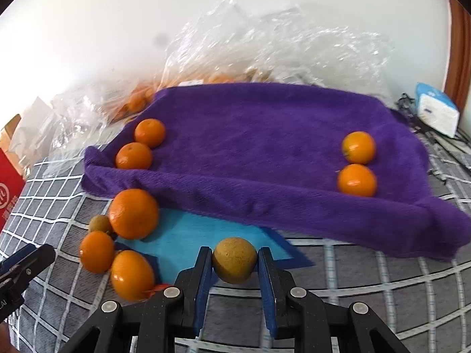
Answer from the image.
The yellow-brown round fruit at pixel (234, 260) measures 1.0 in across.
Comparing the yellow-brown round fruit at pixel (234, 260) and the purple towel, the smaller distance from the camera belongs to the yellow-brown round fruit.
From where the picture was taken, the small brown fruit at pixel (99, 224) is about 6.1 in away.
